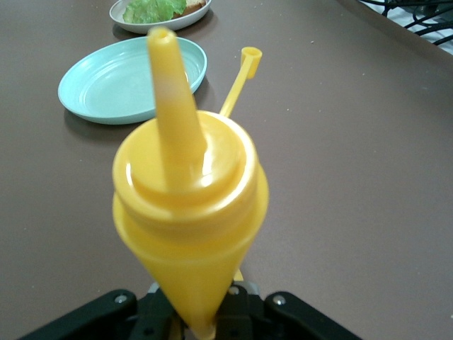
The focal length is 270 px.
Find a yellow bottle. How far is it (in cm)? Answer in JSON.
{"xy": [191, 198], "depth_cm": 6.2}
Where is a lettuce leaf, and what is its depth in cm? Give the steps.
Pixel: (144, 13)
Edges: (124, 11), (182, 11)
Apparent size = 182 − 124 = 58 px
Actual size ≈ 10.9 cm
Distance from the camera = focal length × actual size ÷ apparent size = 270 × 10.9 ÷ 58 = 50.7 cm
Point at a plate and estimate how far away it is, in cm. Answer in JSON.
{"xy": [106, 88], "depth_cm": 38.9}
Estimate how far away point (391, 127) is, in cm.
29.7
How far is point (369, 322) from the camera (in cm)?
18.4
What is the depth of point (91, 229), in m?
0.250
